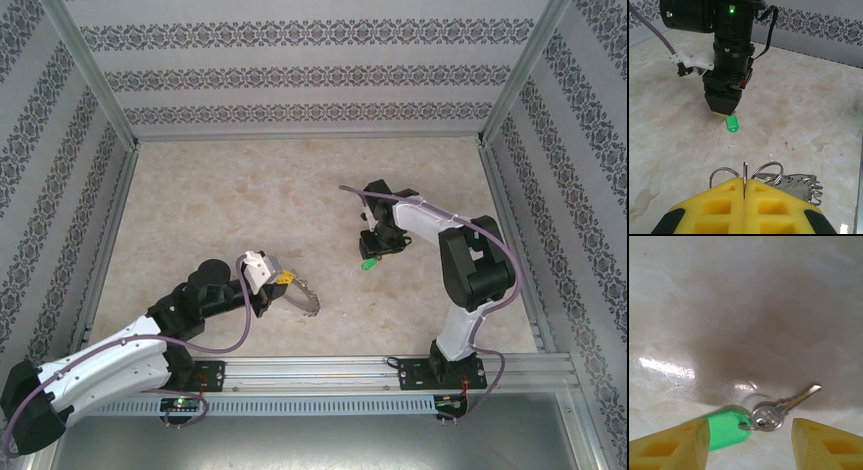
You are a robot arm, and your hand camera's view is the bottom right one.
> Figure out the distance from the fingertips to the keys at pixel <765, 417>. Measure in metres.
0.015
